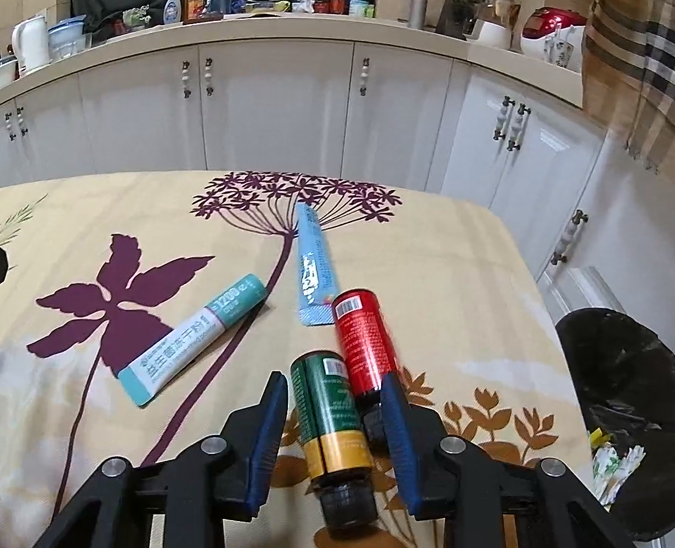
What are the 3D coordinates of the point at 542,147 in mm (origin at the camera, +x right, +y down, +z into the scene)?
(422, -269, 572)

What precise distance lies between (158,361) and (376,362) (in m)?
0.102

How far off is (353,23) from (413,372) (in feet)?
3.045

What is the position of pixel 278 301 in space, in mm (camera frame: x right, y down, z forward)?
(-33, 15, 186)

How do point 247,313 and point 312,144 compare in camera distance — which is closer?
point 247,313

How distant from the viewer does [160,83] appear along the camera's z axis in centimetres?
79.5

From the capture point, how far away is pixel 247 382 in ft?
0.480

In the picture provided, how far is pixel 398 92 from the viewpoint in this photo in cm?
89.3

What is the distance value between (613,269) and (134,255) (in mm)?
612

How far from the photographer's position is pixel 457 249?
0.771ft

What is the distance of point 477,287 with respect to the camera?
20.5 centimetres

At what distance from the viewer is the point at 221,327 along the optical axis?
0.519 ft

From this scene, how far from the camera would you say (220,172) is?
0.301 metres

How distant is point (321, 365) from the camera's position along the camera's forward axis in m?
0.131

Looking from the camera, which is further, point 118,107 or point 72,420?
point 118,107

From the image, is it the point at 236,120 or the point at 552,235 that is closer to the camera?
the point at 552,235

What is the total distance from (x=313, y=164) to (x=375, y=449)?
102.0 centimetres

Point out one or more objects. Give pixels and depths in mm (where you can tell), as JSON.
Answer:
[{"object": "red tube", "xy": [364, 342], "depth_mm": 146}, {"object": "light blue tube", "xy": [313, 268], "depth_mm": 192}, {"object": "floral tablecloth", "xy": [471, 273], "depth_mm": 215}, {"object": "black-lined trash bin", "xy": [630, 399]}]
